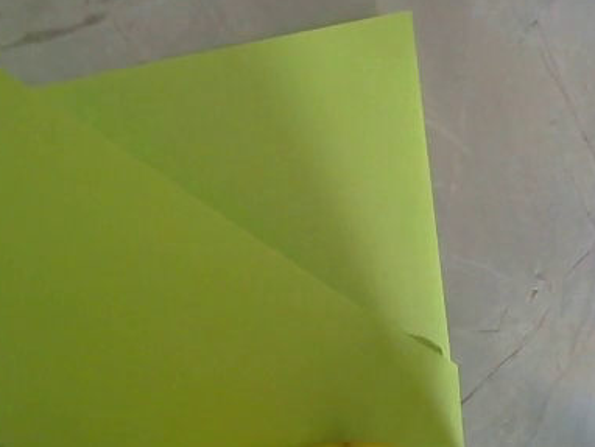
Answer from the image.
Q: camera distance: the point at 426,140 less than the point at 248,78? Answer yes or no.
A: no
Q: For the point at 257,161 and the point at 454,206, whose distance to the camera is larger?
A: the point at 454,206
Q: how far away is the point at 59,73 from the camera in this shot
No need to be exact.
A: 6 centimetres
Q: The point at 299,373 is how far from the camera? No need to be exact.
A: 8 centimetres
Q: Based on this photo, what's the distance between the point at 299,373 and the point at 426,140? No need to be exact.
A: 4 centimetres
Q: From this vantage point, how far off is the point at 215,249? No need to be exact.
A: 7 centimetres
